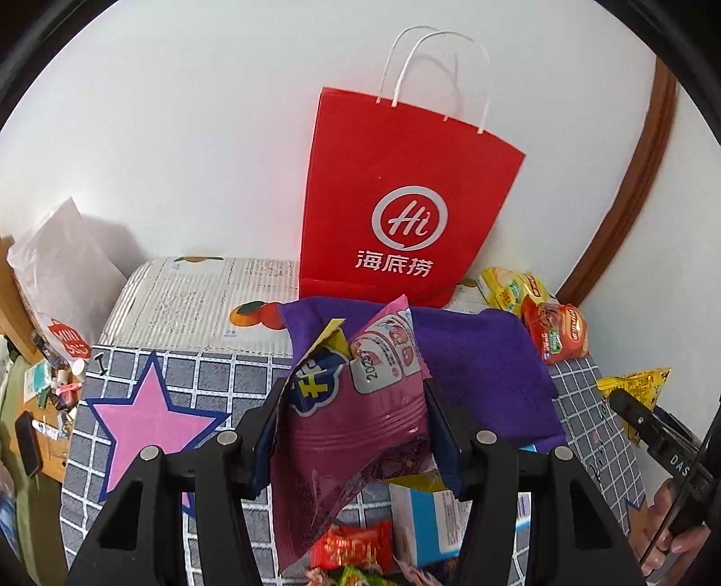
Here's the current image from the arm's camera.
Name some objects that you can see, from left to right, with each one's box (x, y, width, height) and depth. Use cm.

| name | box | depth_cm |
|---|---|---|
| purple cloth | [280, 297, 285, 155] | 36.4 |
| red paper bag | [300, 31, 224, 276] | 26.3 |
| blue white box | [389, 484, 142, 83] | 16.5 |
| yellow food package | [476, 267, 75, 49] | 43.1 |
| red bread package | [521, 297, 68, 68] | 38.1 |

